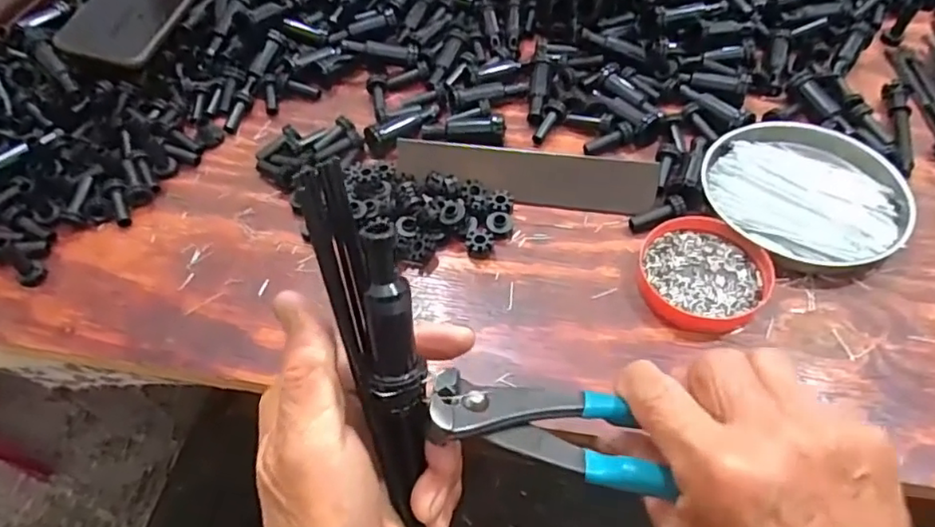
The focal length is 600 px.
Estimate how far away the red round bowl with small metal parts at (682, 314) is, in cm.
38.6
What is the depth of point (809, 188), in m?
0.41
